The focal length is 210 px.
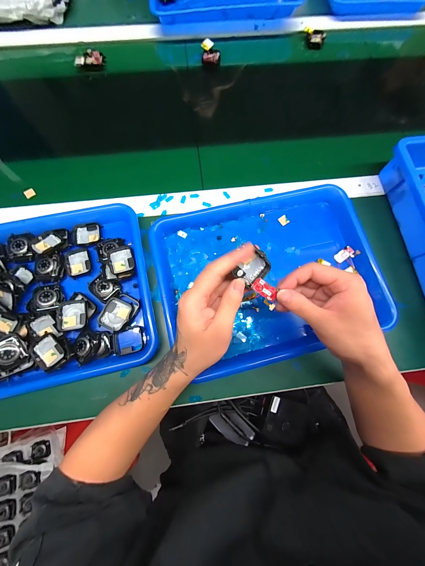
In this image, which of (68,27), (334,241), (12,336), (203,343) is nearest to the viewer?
(203,343)

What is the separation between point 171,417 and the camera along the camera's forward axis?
462mm

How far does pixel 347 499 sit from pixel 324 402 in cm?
28.3

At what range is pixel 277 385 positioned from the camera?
1.057 ft

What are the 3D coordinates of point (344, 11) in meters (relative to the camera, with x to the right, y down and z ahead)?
(0.313, -0.646, 0.508)

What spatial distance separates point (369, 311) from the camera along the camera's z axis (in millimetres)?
209

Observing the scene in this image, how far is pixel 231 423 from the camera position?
374mm

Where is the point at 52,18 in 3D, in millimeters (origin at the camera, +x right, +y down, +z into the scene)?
(-342, -564, 457)

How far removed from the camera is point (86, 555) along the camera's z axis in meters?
0.19

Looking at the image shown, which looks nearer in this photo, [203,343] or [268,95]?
[203,343]

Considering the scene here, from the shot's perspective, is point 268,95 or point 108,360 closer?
point 108,360

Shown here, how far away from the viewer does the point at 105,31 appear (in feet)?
1.52

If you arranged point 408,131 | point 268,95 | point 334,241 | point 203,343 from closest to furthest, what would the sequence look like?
point 203,343 → point 334,241 → point 408,131 → point 268,95

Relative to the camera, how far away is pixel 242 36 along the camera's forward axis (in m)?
0.49

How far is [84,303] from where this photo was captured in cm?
31.2

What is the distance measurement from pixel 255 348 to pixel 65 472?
268mm

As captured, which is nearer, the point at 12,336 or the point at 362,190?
the point at 12,336

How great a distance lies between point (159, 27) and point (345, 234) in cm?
58.7

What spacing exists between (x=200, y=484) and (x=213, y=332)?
295 millimetres

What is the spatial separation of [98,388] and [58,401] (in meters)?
0.06

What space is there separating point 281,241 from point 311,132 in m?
1.40

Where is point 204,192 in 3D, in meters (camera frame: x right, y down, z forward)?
(-0.014, -0.163, 0.383)

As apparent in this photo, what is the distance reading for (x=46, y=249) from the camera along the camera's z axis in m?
0.33
